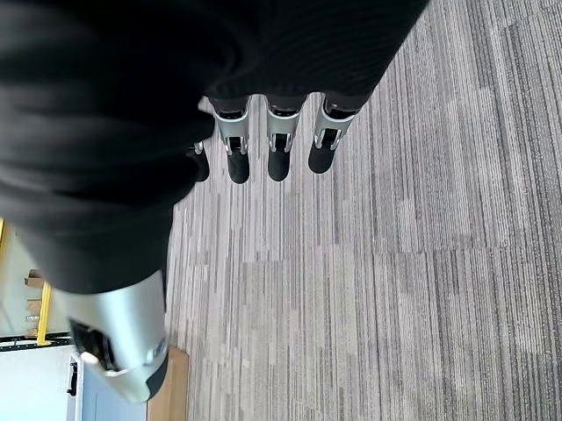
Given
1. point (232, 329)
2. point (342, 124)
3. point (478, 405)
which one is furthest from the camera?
point (232, 329)

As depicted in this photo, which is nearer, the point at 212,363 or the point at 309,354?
the point at 309,354

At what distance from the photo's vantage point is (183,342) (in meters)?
1.12

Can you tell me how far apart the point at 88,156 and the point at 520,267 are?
490mm

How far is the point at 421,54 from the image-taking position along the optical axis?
0.49 metres

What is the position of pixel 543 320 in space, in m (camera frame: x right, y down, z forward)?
(0.345, 0.121, 0.343)

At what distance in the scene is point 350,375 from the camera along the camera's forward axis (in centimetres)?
54.0

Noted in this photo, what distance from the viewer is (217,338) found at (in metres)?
0.93

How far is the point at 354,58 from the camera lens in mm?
67

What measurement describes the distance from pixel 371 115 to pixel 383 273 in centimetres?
31.0

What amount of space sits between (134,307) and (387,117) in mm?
577

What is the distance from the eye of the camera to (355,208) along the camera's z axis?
1.843ft

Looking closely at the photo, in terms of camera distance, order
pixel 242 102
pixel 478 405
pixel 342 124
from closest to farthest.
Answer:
pixel 242 102 → pixel 342 124 → pixel 478 405

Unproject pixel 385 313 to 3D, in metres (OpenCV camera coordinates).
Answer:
(0.210, 0.160, 0.499)

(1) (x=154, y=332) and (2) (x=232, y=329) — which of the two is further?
(2) (x=232, y=329)

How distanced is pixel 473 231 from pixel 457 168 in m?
0.10

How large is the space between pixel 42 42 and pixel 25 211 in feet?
0.08

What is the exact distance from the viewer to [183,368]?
1075mm

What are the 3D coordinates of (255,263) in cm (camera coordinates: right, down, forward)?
(-3.5, 11.4, 80.1)

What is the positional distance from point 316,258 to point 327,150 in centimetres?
48.6

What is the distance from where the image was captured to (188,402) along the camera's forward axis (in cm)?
105.1

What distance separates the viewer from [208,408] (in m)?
0.93

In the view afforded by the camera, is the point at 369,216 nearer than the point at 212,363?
Yes
